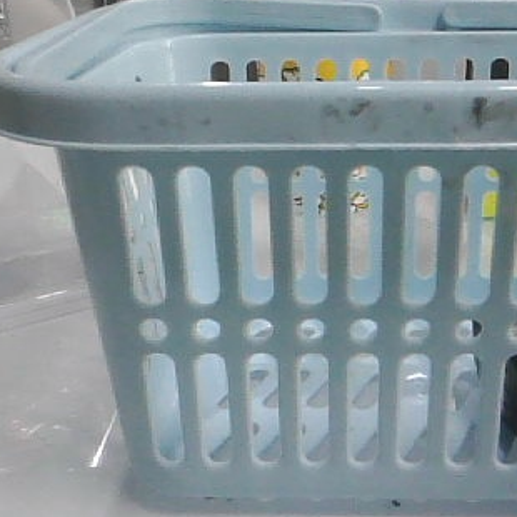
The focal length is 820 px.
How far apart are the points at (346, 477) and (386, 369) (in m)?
0.05
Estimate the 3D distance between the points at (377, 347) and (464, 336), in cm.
3.2
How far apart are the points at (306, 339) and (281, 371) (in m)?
0.02
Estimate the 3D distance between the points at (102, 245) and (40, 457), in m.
0.14
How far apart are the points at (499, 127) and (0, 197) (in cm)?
56.9
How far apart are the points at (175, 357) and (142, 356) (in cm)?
1.3
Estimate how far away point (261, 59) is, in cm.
44.7
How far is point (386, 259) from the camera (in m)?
0.28
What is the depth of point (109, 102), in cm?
24.0
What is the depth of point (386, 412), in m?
0.31
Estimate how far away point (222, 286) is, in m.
0.29
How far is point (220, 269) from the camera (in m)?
0.29
